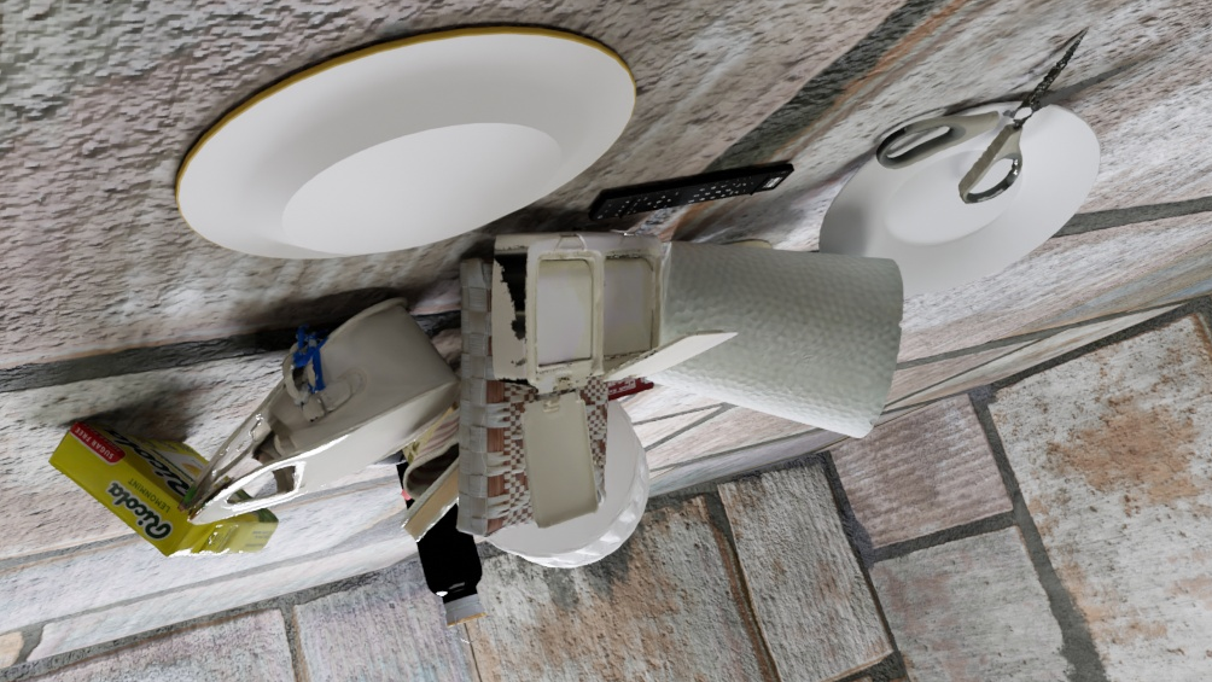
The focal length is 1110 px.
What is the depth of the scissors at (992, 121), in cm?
73.3
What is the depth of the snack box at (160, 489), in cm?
87.1
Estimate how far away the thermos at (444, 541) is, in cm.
118.8
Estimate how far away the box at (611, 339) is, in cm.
69.6
